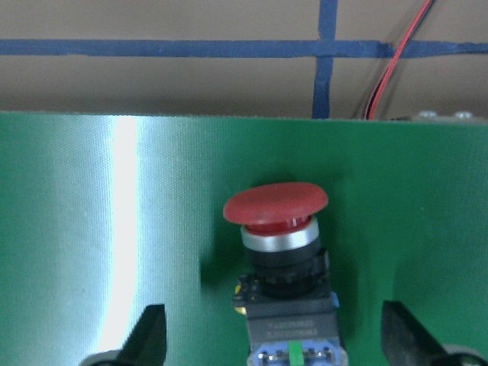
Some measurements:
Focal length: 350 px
From end to end, how long is the red button seen at (278, 209), in centimetres? Just the number. 4.2
